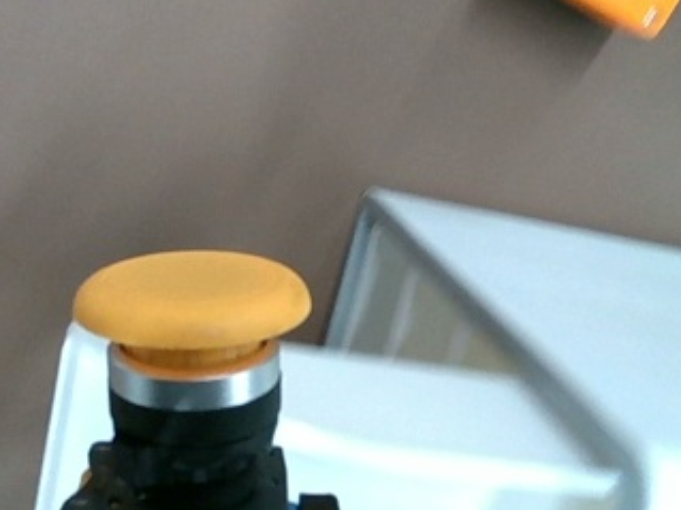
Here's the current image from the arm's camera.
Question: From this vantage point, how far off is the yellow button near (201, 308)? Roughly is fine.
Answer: 13 centimeters

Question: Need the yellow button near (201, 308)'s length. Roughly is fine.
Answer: 4 centimeters

